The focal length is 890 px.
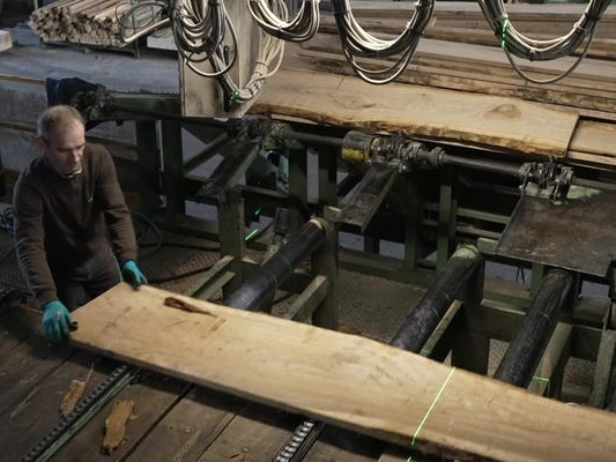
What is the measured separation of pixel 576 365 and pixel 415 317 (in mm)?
1399

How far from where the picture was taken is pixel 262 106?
3.64m

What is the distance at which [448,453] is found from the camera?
1.87 meters

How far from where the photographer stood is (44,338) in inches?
93.0

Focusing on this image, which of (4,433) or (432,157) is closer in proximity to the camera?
(4,433)

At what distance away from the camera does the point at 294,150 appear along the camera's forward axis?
372 centimetres

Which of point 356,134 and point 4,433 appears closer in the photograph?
point 4,433

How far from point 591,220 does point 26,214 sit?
1824 millimetres

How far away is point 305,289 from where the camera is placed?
3362mm

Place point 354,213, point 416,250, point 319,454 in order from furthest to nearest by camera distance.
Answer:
1. point 416,250
2. point 354,213
3. point 319,454

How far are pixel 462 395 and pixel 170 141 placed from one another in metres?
2.49

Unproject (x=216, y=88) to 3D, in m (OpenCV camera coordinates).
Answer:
(-0.34, -0.54, 3.32)

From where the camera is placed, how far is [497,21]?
2066 millimetres

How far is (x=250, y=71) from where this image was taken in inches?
133

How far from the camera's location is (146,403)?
82.6 inches

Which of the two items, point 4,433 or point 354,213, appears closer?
point 4,433

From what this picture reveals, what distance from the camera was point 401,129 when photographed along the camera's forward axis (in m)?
3.39

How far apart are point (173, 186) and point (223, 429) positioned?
7.92 ft

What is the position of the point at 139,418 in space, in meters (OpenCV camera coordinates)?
(-0.39, 0.44, 2.05)

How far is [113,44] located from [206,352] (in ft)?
11.2

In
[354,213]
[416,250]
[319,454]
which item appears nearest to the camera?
[319,454]

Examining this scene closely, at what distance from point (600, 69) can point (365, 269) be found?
50.9 inches

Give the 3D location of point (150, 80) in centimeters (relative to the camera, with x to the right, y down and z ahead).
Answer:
(-110, -105, 618)
